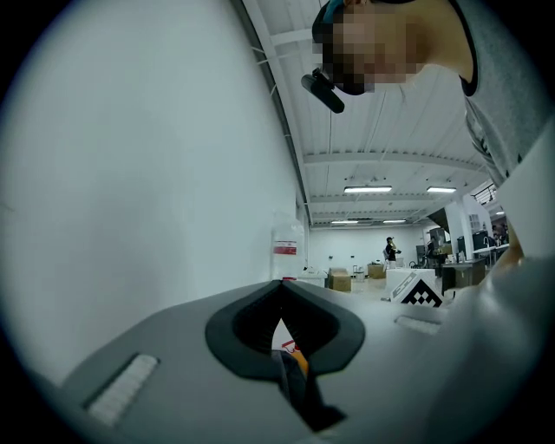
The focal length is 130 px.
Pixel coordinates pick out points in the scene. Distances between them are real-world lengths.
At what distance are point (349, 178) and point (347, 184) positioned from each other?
0.285 metres

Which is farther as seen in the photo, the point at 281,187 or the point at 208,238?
the point at 281,187

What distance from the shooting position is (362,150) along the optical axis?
6.564 feet

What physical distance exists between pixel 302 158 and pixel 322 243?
3.592 m

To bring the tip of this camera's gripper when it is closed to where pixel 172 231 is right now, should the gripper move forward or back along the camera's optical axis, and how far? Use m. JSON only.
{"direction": "forward", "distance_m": 0.195}

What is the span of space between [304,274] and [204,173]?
2117 mm

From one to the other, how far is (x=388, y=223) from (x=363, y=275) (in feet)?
7.575

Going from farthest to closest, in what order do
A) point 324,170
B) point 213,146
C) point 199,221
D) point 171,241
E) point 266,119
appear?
point 324,170 → point 266,119 → point 213,146 → point 199,221 → point 171,241

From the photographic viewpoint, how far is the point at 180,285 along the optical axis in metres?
0.307

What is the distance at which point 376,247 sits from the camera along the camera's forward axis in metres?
4.366

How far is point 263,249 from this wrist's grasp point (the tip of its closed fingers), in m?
0.827

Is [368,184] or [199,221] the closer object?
[199,221]

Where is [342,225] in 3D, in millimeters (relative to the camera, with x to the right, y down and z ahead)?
(2537, 229, 4853)

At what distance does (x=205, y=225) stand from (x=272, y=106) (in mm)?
1595

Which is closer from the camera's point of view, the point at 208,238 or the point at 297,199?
the point at 208,238

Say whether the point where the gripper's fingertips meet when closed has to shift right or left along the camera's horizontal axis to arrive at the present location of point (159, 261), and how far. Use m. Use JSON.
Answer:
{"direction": "left", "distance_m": 0.311}

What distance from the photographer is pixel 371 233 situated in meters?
4.480

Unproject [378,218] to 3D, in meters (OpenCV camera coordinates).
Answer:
(3.717, -0.009, 4.193)

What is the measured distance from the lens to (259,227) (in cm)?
87.9

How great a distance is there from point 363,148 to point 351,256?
3973mm

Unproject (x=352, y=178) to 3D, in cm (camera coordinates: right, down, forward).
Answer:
(177.8, -98.6, 283.6)

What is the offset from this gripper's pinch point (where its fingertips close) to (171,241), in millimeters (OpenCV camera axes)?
(-302, 8, 190)

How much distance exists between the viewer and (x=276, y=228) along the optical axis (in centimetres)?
106.4

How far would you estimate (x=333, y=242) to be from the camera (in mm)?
4767

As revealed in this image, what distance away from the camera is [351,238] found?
15.176 feet

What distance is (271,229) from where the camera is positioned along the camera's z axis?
1086 mm

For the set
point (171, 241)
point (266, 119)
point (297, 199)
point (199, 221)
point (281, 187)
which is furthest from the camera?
point (297, 199)
